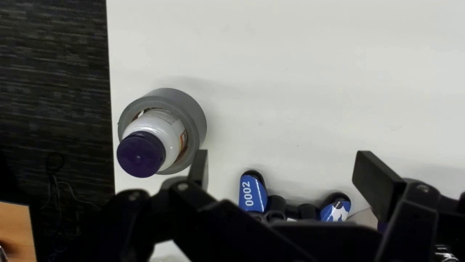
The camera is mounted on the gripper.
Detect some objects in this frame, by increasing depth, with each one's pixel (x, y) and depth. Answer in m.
1. white bottle purple cap: [141, 154]; 0.249 m
2. gray duct tape roll: [181, 104]; 0.310 m

